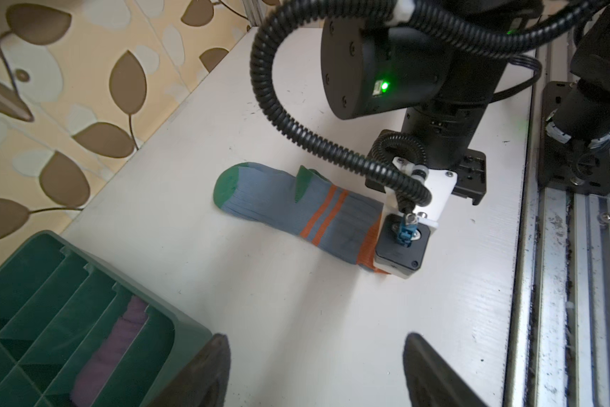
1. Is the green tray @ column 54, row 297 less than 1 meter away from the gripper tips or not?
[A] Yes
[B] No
[A] Yes
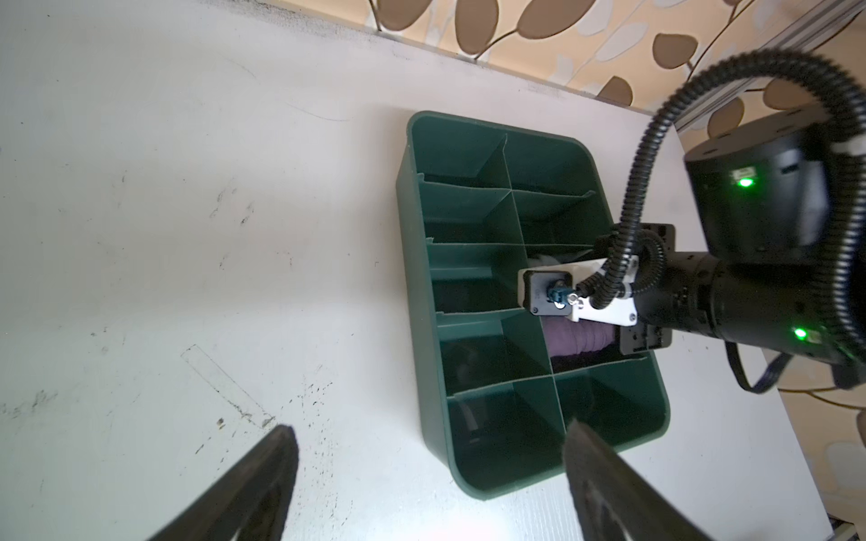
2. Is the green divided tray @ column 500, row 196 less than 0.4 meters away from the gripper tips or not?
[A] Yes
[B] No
[A] Yes
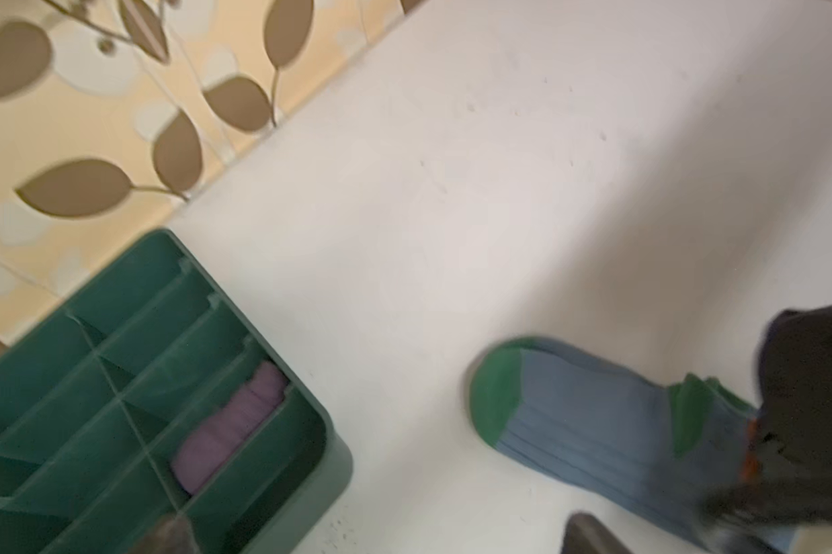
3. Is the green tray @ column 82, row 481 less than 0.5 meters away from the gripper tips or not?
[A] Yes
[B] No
[A] Yes
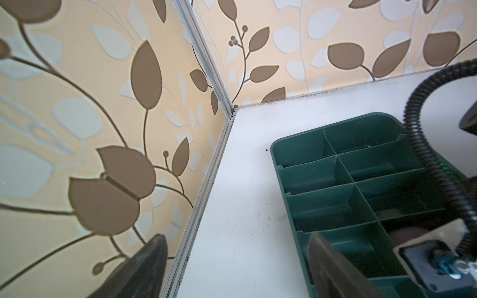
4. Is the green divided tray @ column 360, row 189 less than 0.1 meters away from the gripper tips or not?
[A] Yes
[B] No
[B] No
